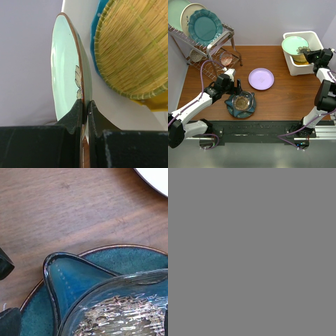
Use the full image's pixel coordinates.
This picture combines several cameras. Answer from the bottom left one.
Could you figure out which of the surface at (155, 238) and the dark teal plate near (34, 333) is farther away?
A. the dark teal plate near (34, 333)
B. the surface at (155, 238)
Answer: B
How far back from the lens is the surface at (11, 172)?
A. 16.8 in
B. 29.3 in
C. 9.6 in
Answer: C
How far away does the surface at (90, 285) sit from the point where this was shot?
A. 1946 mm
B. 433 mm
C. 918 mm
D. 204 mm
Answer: D
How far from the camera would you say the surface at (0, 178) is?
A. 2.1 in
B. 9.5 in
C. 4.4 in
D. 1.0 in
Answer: B
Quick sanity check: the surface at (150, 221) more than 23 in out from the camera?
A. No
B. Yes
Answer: A
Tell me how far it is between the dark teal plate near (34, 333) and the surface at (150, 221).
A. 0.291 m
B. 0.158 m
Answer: B
